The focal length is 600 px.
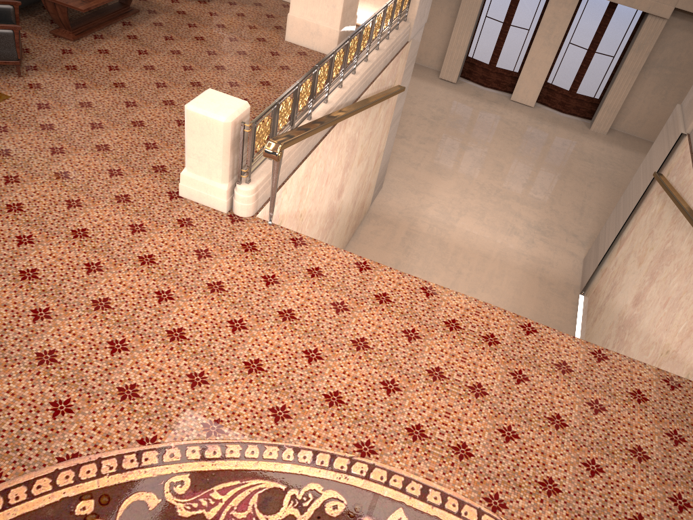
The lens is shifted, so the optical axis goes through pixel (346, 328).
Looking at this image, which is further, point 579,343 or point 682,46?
point 682,46

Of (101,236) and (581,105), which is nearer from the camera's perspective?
(101,236)

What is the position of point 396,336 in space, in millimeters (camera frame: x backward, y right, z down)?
(-4332, 366, 56)

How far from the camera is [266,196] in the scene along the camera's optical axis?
5.16 metres

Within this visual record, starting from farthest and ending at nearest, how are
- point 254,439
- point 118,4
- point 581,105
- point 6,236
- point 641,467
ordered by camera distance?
1. point 581,105
2. point 118,4
3. point 6,236
4. point 641,467
5. point 254,439

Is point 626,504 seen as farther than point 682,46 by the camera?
No

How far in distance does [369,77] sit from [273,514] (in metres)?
5.58

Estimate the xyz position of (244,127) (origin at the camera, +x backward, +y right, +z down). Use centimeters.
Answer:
(-450, -77, -151)

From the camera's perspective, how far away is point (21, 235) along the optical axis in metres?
4.34

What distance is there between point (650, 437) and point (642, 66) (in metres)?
12.5

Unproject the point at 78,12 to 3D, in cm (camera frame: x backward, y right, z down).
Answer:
(-712, -320, -377)

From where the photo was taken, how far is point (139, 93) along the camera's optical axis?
6059 mm

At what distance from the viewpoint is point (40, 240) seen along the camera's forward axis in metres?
4.35

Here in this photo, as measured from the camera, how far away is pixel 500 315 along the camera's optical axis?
4704 mm

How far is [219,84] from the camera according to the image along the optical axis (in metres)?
6.52

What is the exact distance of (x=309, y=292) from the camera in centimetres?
448

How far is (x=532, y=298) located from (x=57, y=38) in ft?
24.6

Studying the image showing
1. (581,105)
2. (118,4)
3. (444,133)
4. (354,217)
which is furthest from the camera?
(581,105)

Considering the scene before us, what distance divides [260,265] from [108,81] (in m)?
3.11

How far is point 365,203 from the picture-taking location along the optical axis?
10.1 m

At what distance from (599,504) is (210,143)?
372cm

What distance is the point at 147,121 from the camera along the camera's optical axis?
18.8 ft

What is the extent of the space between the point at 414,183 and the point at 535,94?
559 centimetres
